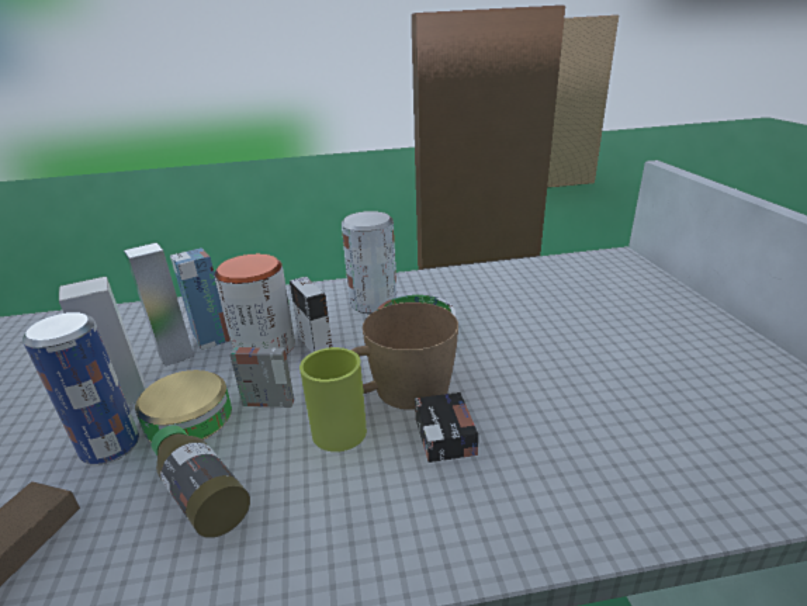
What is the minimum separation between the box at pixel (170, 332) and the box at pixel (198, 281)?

Approx. 11 mm.

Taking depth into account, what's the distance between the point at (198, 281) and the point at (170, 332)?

Approx. 66 mm.

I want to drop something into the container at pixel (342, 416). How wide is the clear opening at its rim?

Approx. 47 mm.

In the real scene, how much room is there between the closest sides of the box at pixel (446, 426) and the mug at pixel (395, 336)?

Approx. 9 mm.

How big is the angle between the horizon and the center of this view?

Approx. 27°.

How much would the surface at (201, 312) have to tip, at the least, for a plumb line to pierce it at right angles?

Approx. 90°.

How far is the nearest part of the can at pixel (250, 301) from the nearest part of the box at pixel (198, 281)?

Approx. 16 mm.

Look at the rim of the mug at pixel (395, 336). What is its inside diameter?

Approx. 93 mm.

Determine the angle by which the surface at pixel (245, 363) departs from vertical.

Approx. 0°.

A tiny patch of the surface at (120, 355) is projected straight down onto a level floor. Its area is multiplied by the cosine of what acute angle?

Approx. 90°.

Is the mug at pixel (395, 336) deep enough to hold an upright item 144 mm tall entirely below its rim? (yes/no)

No.

